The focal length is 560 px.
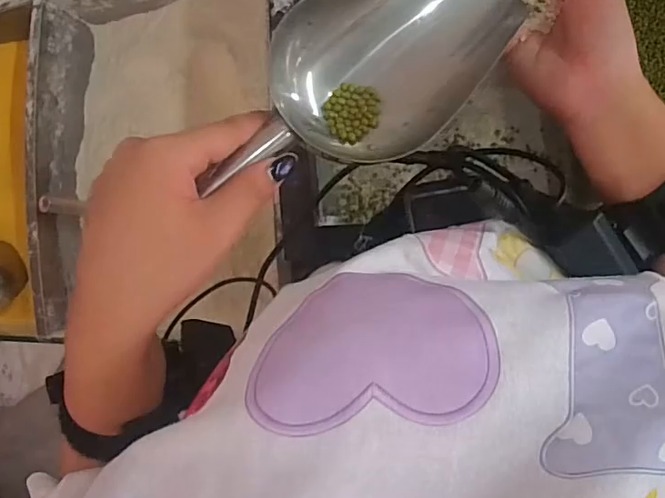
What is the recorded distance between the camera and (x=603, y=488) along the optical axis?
134 mm

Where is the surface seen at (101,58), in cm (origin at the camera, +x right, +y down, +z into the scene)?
(-30.3, -24.4, 65.6)

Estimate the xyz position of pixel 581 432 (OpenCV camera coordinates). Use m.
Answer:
(0.074, 0.056, 0.151)

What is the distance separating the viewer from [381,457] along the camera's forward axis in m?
0.159

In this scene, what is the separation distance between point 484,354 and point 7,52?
788 mm

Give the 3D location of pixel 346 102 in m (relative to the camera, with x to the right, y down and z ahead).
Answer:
(0.007, -0.080, 0.300)

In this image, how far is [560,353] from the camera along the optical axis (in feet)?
0.548

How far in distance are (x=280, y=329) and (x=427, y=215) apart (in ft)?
0.527

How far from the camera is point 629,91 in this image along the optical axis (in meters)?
0.255

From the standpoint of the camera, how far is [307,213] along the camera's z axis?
47.9cm

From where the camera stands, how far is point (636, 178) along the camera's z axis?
0.260 m

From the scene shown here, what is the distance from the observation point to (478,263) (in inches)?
9.26

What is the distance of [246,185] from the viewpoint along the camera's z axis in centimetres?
25.3

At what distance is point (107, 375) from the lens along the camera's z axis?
245mm
